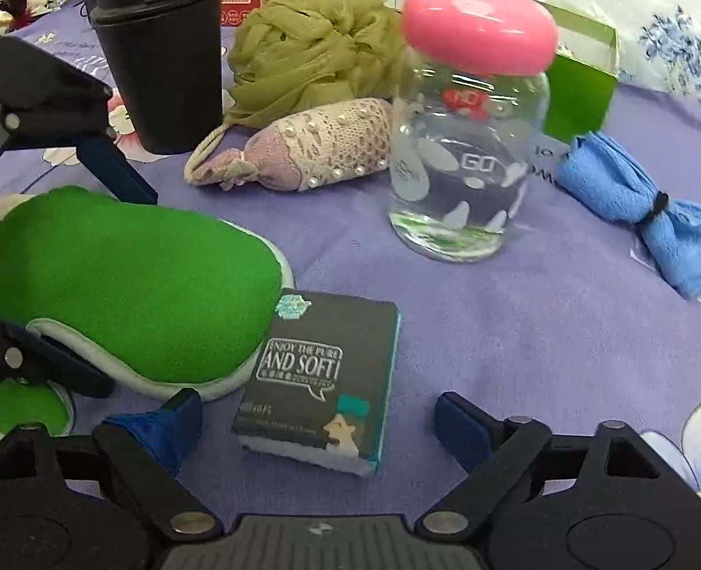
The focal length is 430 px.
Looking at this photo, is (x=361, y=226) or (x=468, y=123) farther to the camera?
(x=361, y=226)

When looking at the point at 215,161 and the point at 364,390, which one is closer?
the point at 364,390

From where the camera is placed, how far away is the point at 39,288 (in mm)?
140

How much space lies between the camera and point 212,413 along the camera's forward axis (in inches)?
5.80

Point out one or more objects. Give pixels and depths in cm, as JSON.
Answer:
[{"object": "black cup", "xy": [167, 60], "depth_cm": 21.4}, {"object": "tissue pack", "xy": [321, 377], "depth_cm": 13.4}]

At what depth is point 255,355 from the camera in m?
0.16

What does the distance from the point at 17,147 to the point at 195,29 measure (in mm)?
132

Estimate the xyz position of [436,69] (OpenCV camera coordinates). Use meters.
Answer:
(0.035, -0.084, 0.151)

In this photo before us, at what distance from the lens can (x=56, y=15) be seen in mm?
586

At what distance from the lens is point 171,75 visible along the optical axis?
0.733 ft

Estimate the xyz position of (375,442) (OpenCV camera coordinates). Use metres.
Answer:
(0.008, 0.047, 0.123)

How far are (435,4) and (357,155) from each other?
0.10 meters

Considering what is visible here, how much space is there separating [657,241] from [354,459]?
8.70 inches

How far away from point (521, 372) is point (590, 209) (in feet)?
0.47

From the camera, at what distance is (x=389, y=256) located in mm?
211

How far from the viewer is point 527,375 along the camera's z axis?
16.7 cm

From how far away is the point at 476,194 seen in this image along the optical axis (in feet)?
0.59

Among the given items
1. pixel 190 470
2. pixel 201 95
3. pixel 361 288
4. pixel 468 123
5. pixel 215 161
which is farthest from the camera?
pixel 201 95
